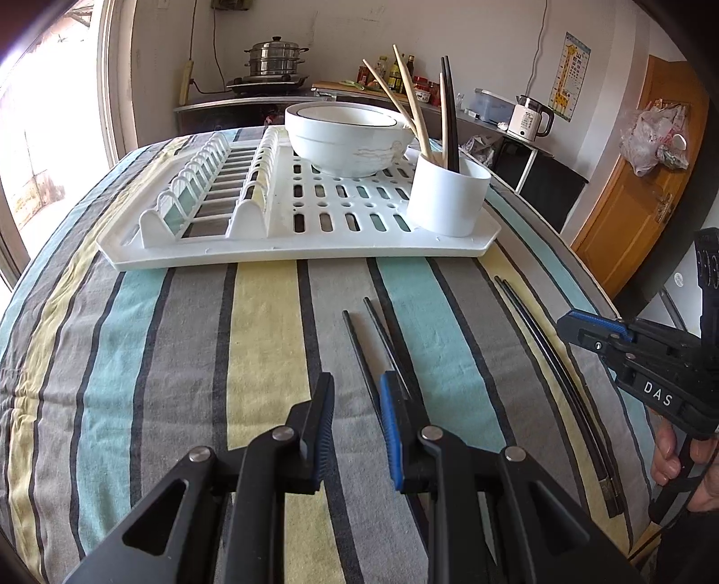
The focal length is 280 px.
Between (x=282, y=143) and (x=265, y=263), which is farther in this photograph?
(x=282, y=143)

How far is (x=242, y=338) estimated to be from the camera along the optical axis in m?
0.149

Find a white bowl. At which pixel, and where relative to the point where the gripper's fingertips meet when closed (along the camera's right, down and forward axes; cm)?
(346, 139), offset (-0.8, -19.6, 9.8)

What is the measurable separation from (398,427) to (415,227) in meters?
0.191

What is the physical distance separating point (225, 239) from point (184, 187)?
0.098 meters

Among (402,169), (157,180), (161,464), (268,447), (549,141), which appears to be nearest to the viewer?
(268,447)

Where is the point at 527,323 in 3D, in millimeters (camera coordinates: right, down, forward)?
(138, 12, 191)

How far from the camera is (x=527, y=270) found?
9.53 inches

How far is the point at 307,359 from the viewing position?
0.147m

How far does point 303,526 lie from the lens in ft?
0.301

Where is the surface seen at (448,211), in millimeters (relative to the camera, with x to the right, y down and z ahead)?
(77, -81, 211)

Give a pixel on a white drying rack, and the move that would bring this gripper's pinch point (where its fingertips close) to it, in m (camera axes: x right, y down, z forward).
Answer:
(287, 242), offset (-0.049, -0.083, 0.065)

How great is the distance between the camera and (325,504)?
10.0 cm

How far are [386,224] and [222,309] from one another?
0.150m

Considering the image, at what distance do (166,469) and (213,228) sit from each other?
7.19 inches

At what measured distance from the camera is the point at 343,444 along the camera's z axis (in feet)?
0.396

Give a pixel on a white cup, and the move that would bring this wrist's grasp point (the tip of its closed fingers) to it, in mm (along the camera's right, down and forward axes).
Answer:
(444, 197), offset (73, -125, 73)

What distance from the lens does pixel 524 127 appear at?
905mm

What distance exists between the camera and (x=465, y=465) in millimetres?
62

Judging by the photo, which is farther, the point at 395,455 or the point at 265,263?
the point at 265,263
